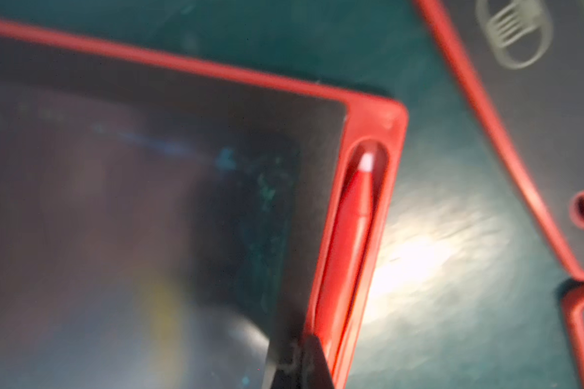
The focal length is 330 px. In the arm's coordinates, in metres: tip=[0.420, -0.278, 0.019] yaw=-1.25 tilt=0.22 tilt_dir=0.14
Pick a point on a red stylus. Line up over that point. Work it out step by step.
Red stylus: at (351, 233)
Spot straight below the gripper: (301, 339)
Gap right in the image ≈ 0.012 m
Gap up in the image ≈ 0.033 m
Image right, in the arm's axes = (cos(yaw), sin(yaw)) = (cos(-1.25), sin(-1.25)) = (0.315, -0.949)
Image up, in the arm's axes = (-sin(yaw), cos(yaw)) = (0.949, 0.315)
Move = gap right × image right + gap up × image up = 0.012 × (0.315, -0.949) + 0.033 × (0.949, 0.315) = (0.035, -0.001) m
Goal = tip + move = (0.420, -0.278) + (0.035, -0.001) = (0.455, -0.279) m
Length of the move = √(0.035² + (-0.001)²) = 0.035 m
Lined up to begin with (within 0.02 m)? 0.035 ≥ 0.02, so no
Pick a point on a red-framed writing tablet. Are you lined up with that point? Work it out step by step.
Red-framed writing tablet: at (64, 224)
Spot straight below the gripper: (301, 339)
Gap right in the image ≈ -0.061 m
Gap up in the image ≈ 0.035 m
Image right, in the arm's axes = (cos(yaw), sin(yaw)) = (cos(-1.25), sin(-1.25)) = (0.315, -0.949)
Image up, in the arm's axes = (-sin(yaw), cos(yaw)) = (0.949, 0.315)
Move = gap right × image right + gap up × image up = -0.061 × (0.315, -0.949) + 0.035 × (0.949, 0.315) = (0.014, 0.069) m
Goal = tip + move = (0.420, -0.278) + (0.014, 0.069) = (0.434, -0.209) m
Length of the move = √(0.014² + 0.069²) = 0.070 m
Lined up (within 0.02 m)? 0.070 ≥ 0.02, so no
